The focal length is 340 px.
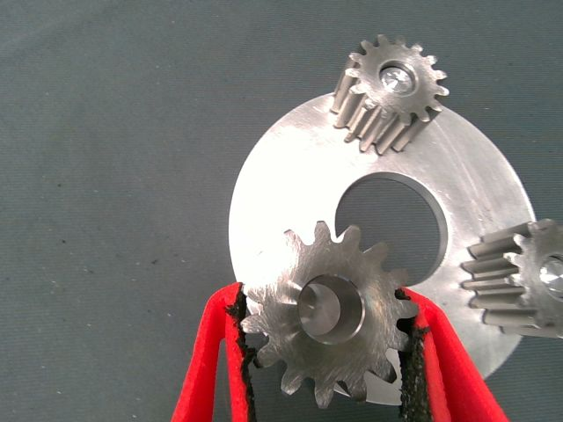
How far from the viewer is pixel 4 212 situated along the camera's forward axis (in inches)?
5.27

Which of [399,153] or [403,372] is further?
[399,153]

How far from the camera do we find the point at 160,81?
0.511ft

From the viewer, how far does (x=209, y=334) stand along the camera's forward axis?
7.5 centimetres

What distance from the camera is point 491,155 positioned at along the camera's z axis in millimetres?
160

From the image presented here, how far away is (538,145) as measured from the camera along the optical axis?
0.558 ft

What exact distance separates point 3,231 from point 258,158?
0.340 ft

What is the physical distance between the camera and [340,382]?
0.078 meters

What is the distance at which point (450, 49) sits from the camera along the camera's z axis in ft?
0.593

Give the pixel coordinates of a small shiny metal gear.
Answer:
(327, 313)

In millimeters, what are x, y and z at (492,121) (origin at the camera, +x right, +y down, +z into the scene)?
(103, -47, 171)

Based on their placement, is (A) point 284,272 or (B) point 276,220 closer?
(A) point 284,272

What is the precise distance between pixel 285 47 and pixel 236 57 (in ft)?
0.083

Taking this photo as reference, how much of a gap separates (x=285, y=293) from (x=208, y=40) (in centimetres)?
13.8

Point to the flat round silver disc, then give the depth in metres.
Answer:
[290, 176], 0.145 metres

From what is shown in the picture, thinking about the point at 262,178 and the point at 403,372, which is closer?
the point at 403,372

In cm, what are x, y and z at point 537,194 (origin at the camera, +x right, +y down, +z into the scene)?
(12.0, -1.0, 16.2)

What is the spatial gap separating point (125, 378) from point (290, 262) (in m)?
0.087

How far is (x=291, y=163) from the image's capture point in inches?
5.79
